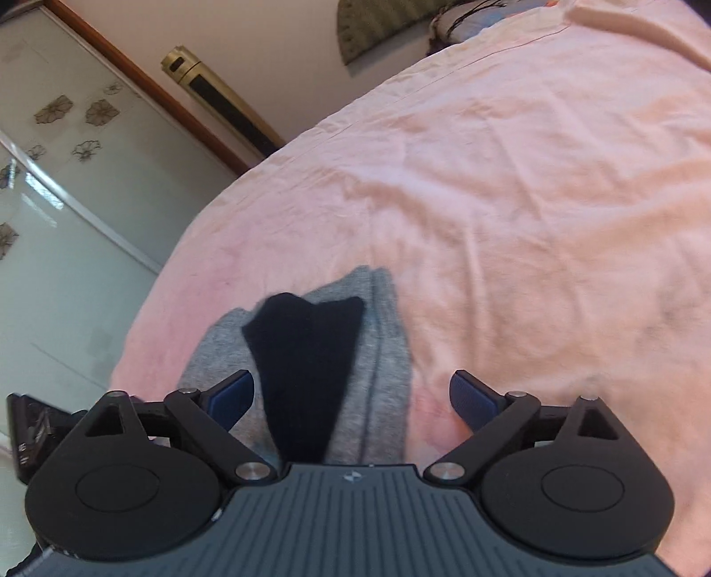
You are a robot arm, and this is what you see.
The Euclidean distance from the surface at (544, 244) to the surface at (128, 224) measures 1254 mm.
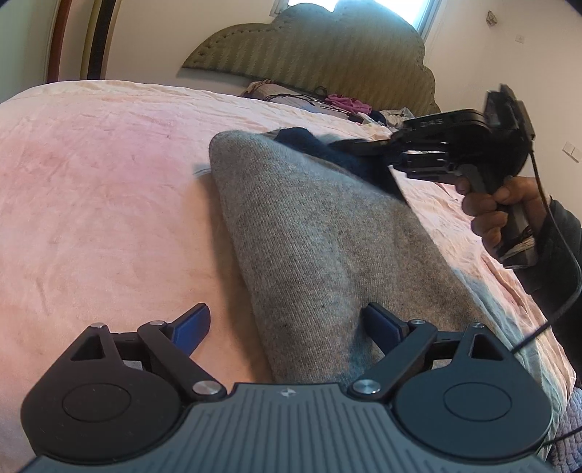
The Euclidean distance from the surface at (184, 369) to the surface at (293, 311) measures 71 mm.
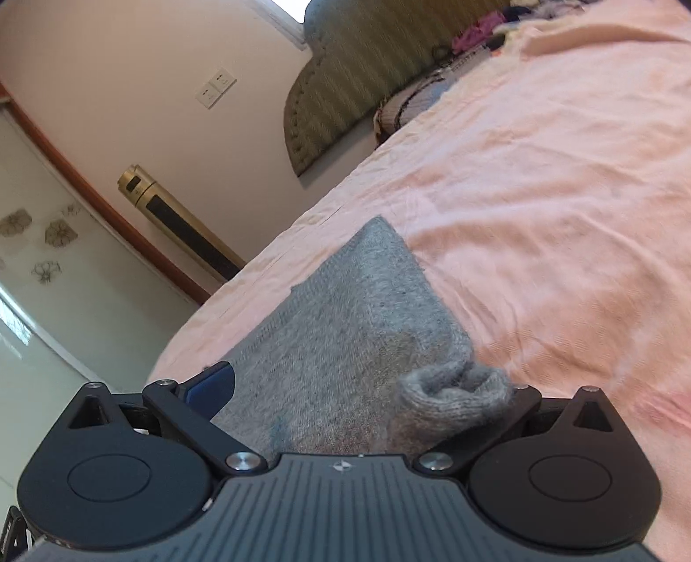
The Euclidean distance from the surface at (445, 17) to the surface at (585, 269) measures 1491 mm.
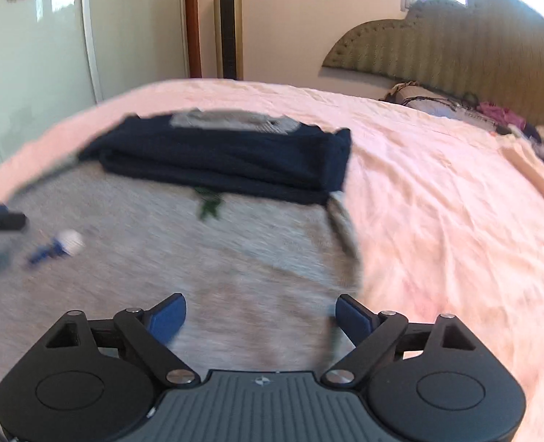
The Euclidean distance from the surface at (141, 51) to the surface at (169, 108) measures 841 mm.
